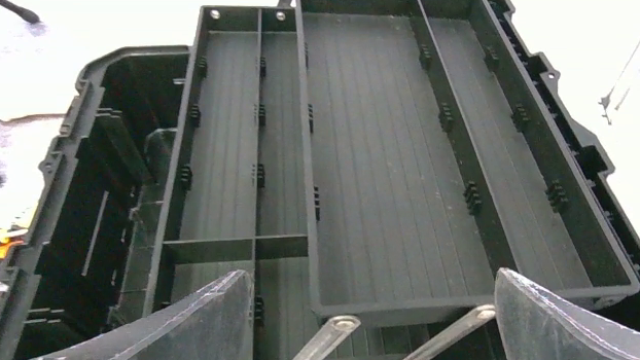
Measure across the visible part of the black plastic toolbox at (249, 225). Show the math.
Physical size ≈ 44.2 cm
Endpoints: (5, 275), (604, 155)
Size in pixels = √((604 - 5)² + (275 - 155)²) = 611 px
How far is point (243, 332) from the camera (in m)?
0.142
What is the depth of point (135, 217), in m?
0.479
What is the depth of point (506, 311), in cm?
13.7
